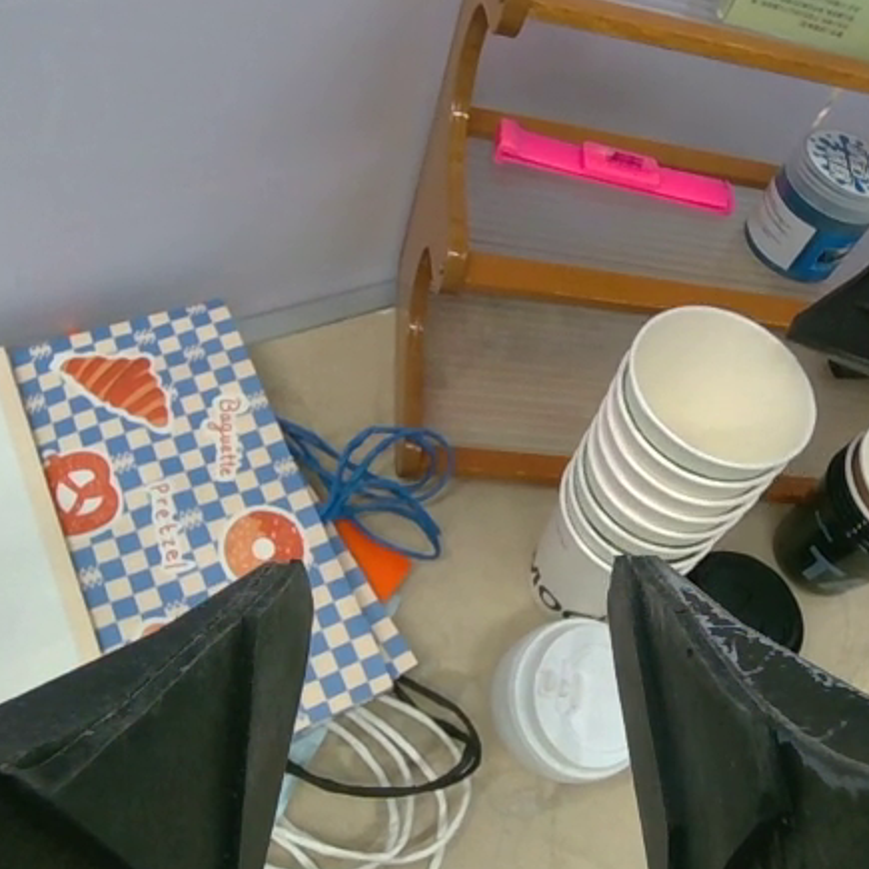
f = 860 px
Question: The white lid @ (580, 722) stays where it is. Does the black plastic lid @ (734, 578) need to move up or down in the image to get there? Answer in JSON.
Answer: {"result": "down"}

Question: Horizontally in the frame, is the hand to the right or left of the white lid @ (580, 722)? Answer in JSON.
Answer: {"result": "left"}

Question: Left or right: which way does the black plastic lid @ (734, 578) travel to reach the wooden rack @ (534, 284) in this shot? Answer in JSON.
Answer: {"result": "left"}

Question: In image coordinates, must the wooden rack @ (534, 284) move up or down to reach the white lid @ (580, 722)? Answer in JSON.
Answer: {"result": "down"}

